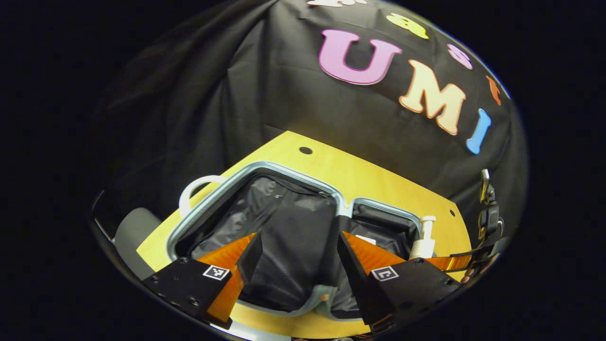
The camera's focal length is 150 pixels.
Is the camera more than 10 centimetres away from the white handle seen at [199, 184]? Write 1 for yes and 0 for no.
1

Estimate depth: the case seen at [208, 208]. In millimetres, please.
206 millimetres

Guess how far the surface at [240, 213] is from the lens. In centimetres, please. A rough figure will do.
25 centimetres

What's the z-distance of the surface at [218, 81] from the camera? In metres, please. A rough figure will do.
0.53 metres

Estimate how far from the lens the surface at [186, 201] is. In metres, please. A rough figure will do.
0.20 metres

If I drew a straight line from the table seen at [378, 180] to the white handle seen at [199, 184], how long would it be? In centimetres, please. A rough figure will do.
60 centimetres

